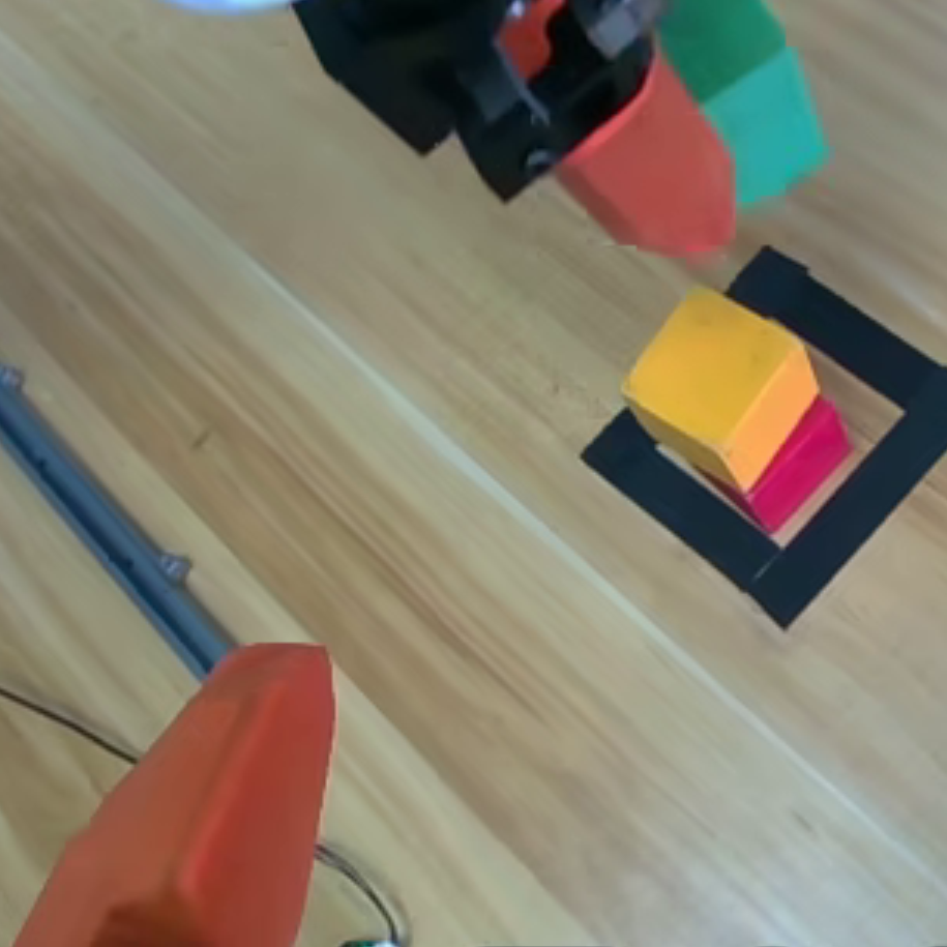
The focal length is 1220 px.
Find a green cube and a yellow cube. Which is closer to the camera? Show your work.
Green cube: at (721, 35), depth ≈ 25.5 cm
Yellow cube: at (721, 383), depth ≈ 34.9 cm
Comparison: 25.5 < 34.9
Closer to the camera: green cube
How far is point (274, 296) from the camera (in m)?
0.50
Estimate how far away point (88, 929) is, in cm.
9.4
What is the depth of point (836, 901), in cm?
38.4
